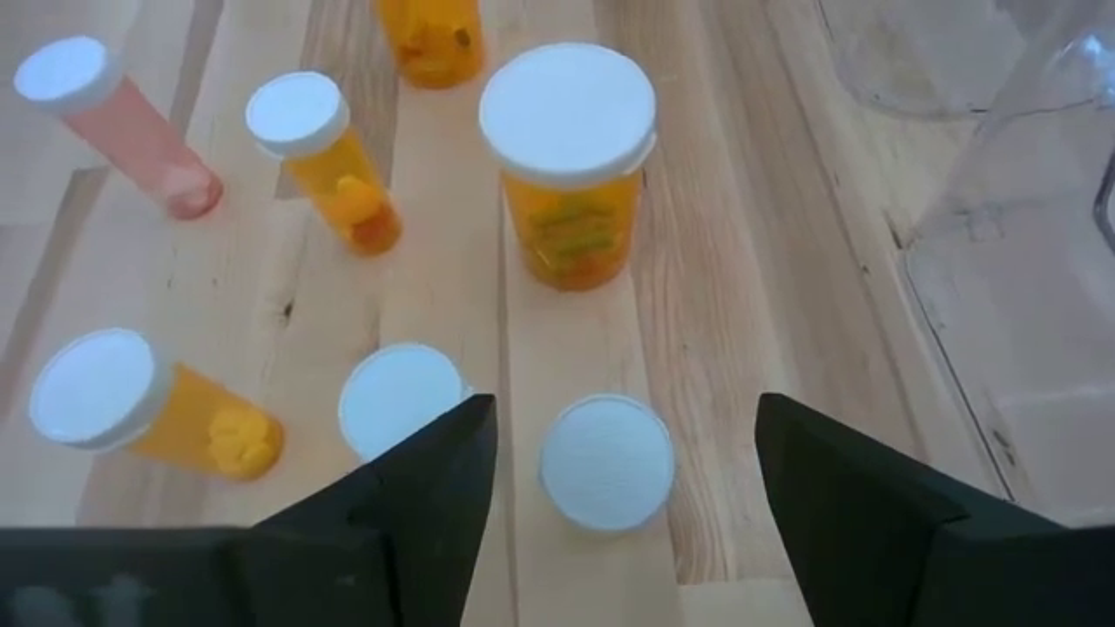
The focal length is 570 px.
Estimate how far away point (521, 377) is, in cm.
18.3
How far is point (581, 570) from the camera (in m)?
0.16
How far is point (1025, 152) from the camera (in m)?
0.21
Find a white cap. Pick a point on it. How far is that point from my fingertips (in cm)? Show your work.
Where the fingertips would meet: at (614, 412), depth: about 10.9 cm
White cap: at (605, 472), depth: about 11.2 cm
Forward = object depth - fingertip depth = 11.2 - 10.9 = 0.3 cm
Right of the fingertips: about -0.1 cm
Down from the fingertips: about 1.3 cm
Distance = sqrt(forward^2 + right^2 + down^2) = sqrt(0.3^2 + (-0.1)^2 + 1.3^2) = 1.3 cm
